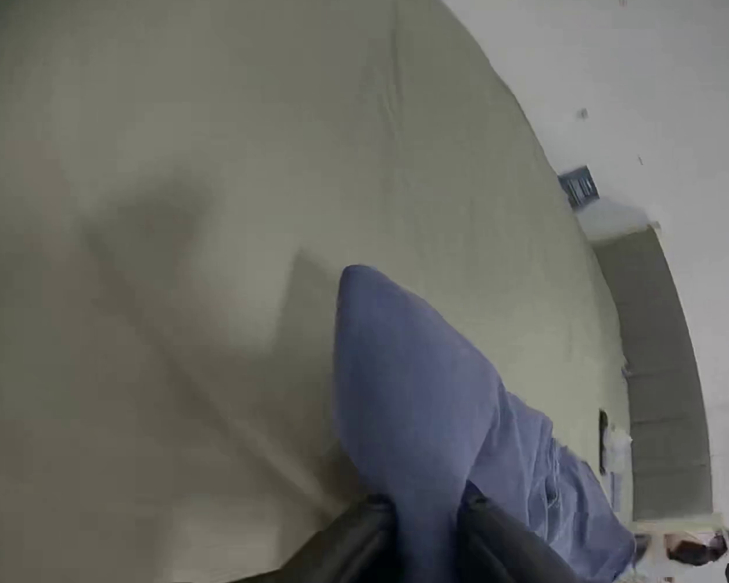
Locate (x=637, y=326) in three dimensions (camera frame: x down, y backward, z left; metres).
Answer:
(0.090, -0.883, -0.951)

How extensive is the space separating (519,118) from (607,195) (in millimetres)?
621

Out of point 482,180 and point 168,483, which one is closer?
point 168,483

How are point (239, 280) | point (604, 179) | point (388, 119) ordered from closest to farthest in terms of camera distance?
1. point (239, 280)
2. point (388, 119)
3. point (604, 179)

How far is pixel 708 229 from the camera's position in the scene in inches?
37.53

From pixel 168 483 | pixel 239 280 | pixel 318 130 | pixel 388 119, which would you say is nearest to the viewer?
pixel 168 483

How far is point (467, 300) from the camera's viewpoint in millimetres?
256

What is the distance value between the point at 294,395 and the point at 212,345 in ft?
0.130

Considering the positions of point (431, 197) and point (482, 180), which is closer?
point (431, 197)

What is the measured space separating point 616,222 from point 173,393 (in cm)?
158.1

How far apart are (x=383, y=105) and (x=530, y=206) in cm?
37.1

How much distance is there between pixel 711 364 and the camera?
157.7cm

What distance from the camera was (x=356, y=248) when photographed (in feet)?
0.602

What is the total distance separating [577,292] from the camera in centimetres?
63.0

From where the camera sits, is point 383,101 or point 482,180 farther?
point 482,180

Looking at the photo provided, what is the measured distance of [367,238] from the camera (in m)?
0.192

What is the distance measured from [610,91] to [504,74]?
13.95 inches

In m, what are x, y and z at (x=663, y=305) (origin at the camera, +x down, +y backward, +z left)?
(0.005, -0.847, -1.052)

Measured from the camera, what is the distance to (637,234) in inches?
41.73

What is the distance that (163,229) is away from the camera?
0.373 feet

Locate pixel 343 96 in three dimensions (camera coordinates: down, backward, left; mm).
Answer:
(-139, -213, 21)

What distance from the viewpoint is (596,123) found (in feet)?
2.810

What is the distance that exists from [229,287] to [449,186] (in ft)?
0.752
